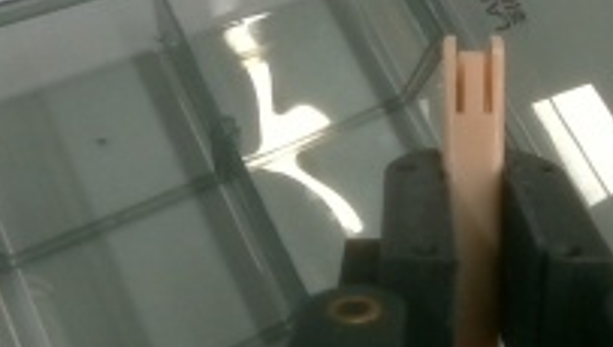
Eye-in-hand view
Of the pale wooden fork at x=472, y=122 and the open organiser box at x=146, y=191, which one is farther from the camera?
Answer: The open organiser box.
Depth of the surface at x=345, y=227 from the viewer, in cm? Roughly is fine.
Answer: 20 centimeters.
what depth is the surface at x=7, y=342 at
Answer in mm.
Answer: 184 millimeters.
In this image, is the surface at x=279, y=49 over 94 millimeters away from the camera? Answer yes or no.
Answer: Yes.
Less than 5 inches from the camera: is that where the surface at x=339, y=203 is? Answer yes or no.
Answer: No.
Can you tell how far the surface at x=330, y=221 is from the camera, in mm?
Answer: 201 millimeters.
